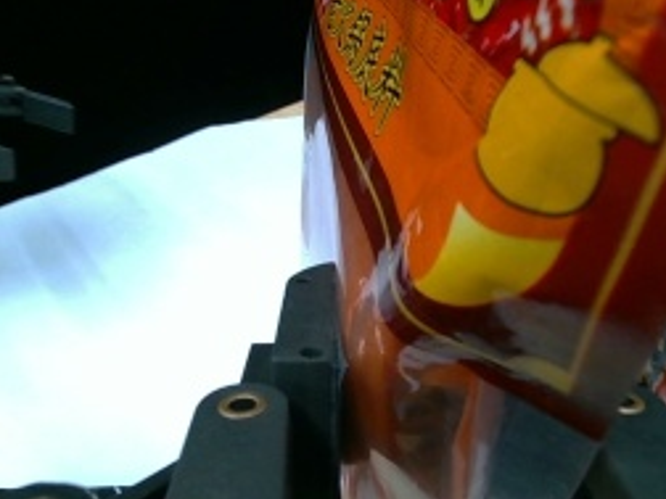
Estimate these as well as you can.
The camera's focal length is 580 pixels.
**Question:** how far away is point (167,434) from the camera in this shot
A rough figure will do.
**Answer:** Looking through the camera, point (167,434) is about 35 centimeters away.

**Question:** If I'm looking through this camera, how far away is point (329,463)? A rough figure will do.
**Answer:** From the lens, point (329,463) is about 8 centimeters away.

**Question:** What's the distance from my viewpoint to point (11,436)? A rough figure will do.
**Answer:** Point (11,436) lies at roughly 36 centimeters from the camera.

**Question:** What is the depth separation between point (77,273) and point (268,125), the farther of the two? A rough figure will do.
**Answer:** From the viewpoint, point (268,125) is farther than point (77,273) by approximately 19 centimeters.

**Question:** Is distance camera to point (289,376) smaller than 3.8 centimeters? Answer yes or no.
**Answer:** no

